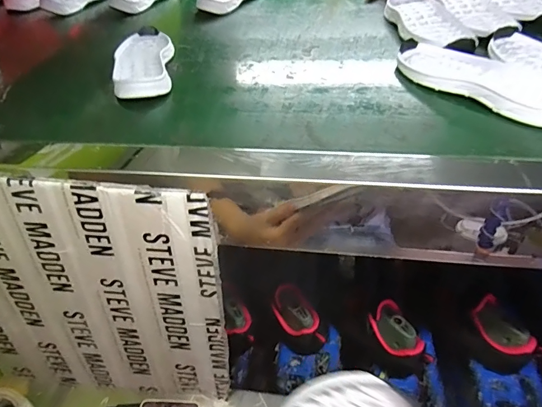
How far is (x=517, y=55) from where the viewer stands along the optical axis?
47.0 centimetres

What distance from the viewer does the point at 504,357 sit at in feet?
1.85

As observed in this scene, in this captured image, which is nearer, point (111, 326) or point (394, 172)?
point (394, 172)

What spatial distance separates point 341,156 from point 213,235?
0.14 meters

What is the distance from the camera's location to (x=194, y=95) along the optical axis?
0.46m

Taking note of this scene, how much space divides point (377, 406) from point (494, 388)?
40.1 centimetres

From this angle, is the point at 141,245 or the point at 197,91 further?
the point at 197,91

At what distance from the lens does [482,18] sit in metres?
0.58

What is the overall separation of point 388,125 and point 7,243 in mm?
412

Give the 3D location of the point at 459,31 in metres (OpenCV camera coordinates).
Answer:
(0.256, -0.235, 0.536)

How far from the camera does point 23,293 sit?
0.43 metres

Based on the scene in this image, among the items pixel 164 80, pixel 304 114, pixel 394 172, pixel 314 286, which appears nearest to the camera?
pixel 394 172

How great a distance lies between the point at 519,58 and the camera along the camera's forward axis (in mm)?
466

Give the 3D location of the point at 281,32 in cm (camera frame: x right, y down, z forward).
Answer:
(1.5, -26.5, 59.7)

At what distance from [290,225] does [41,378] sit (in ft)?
1.60

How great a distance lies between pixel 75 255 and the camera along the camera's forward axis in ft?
1.26

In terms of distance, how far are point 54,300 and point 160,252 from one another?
0.17 metres

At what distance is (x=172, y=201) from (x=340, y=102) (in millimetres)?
214

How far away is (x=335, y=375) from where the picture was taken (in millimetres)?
282

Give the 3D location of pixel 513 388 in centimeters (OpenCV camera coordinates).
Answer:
(33.9, 25.9, 55.6)

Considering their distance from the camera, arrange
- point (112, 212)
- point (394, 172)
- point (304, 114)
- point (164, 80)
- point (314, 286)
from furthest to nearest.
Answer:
point (314, 286) > point (164, 80) > point (304, 114) > point (112, 212) > point (394, 172)

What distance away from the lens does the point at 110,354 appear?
483 mm

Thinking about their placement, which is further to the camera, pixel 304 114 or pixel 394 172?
pixel 304 114
